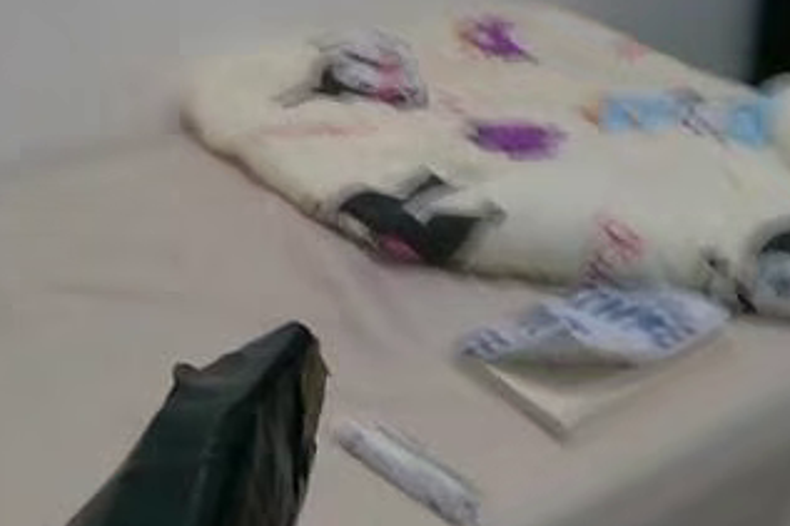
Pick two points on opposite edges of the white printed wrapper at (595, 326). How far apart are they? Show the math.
Actual size ≈ 20.0 cm
Edges: (494, 326), (721, 326)
Apparent size = 721 - 494 = 227 px
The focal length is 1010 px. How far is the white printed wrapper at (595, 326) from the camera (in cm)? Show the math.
Distance = focal length · actual size / apparent size = 1010 · 20.0 / 227 = 89.0 cm
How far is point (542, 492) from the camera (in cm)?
75.0
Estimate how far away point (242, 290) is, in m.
0.986
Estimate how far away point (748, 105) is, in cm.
110.0
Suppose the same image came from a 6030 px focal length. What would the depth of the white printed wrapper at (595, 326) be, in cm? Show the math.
Distance = focal length · actual size / apparent size = 6030 · 20.0 / 227 = 531.3 cm
